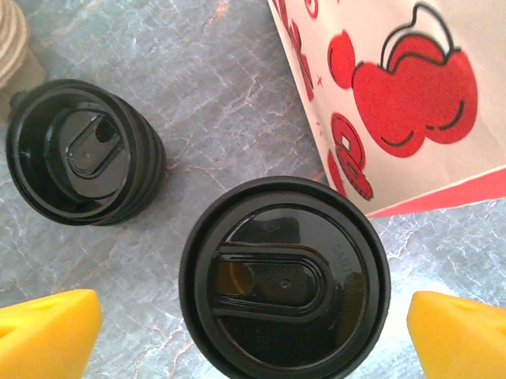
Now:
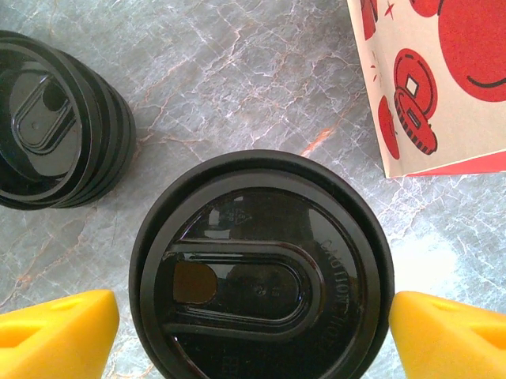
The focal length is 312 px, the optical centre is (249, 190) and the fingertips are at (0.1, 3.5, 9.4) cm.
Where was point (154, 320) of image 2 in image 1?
[206, 304]
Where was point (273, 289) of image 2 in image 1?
[296, 283]
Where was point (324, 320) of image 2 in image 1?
[336, 307]
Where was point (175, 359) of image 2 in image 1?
[220, 336]
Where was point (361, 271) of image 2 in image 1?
[364, 268]
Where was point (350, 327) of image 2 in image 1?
[356, 313]
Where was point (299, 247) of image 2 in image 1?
[316, 249]
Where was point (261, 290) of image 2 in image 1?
[286, 283]
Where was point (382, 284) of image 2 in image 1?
[380, 279]
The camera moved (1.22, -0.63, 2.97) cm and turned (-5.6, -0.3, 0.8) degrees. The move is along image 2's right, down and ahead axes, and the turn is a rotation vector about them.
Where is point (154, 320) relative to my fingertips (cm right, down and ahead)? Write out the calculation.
Match in image 1: (206, 304)
Lens distortion: small
Corrected for the turn = (206, 304) rotated by (5.6, 0.3, -0.8) degrees = (210, 271)
Disparity in x = 210 - 154 = 56 px
Pixels from centre = 210 - 249 = -39 px
Depth = (focal length * move right - pixels from centre * move ahead) / disparity = (312 * 1.22 - (-39) * 2.97) / 56 = (380.64 - (-115.83)) / 56 = 496.47 / 56 = 8.9 cm
Right of the camera = (x - centre x) * depth / focal length = (154 - 249) * 8.9 / 312 = -2.7 cm
Down from the camera = (y - centre y) * depth / focal length = (320 - 190) * 8.9 / 312 = 3.7 cm
From the fingertips = (right, down, depth) - fingertips = (-2.7, 3.7, 8.9) - (0.1, 3.5, 9.4) = (-2.8, 0.2, -0.5) cm
Is that point where the fingertips would close? maybe
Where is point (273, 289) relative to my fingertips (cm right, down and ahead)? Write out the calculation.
Match in image 1: (296, 283)
Lens distortion: small
Corrected for the turn = (296, 283) rotated by (5.6, 0.3, -0.8) degrees = (298, 250)
Disparity in y = 250 - 289 = -39 px
Pixels from centre = 250 - 190 = 60 px
Depth = (focal length * move down - pixels from centre * move ahead) / disparity = (312 * (-0.63) - 60 * 2.97) / (-39) = (-196.56 - 178.2) / (-39) = -374.76 / (-39) = 9.6 cm
Right of the camera = (x - centre x) * depth / focal length = (273 - 249) * 9.6 / 312 = 0.7 cm
Down from the camera = (y - centre y) * depth / focal length = (289 - 190) * 9.6 / 312 = 3.0 cm
From the fingertips = (right, down, depth) - fingertips = (0.7, 3.0, 9.6) - (0.1, 3.5, 9.4) = (0.6, -0.5, 0.2) cm
Is that point where the fingertips would close? yes
